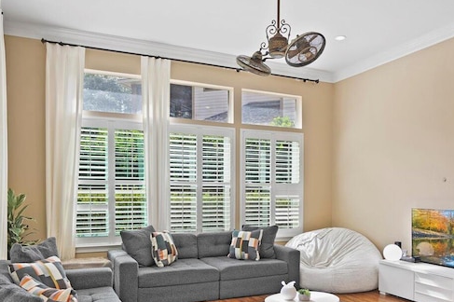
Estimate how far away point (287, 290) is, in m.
3.732
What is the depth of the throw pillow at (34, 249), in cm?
317.2
